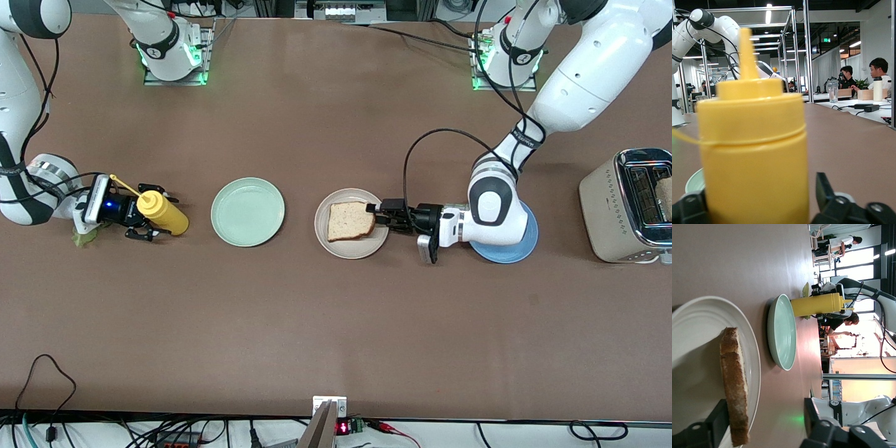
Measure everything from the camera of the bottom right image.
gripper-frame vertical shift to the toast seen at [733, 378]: 0.034 m up
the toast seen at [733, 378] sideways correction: 0.024 m left
